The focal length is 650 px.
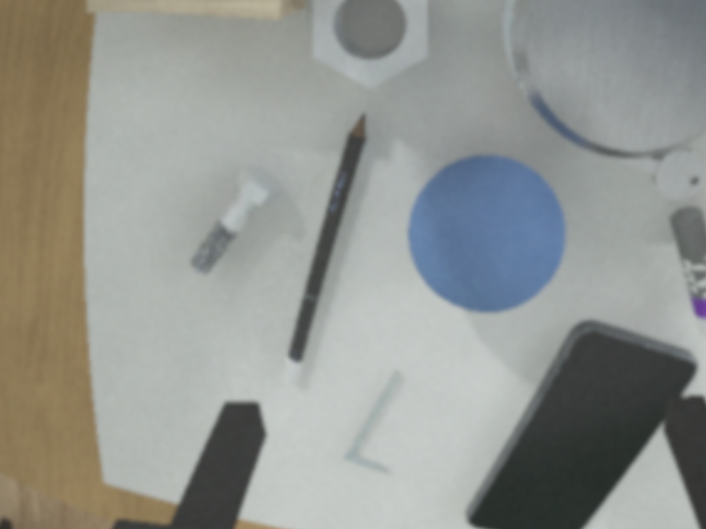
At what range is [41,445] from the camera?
0.351 m

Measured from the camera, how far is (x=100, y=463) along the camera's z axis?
1.149 ft

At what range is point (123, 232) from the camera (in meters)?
0.276

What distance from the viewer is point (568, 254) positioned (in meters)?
0.257

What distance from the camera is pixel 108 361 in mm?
312

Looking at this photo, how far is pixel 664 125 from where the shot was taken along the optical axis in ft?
0.634

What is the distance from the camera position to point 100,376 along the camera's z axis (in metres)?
0.317

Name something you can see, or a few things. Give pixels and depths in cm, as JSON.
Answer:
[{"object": "bolt", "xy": [252, 194], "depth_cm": 24.4}, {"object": "battery", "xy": [697, 262], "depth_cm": 23.7}, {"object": "can", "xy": [630, 33], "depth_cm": 18.1}, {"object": "nut", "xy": [341, 53], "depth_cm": 21.1}, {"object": "ball", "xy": [485, 234], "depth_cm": 19.9}, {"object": "hex key", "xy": [366, 425], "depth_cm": 30.7}]

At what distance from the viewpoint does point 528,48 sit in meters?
0.189
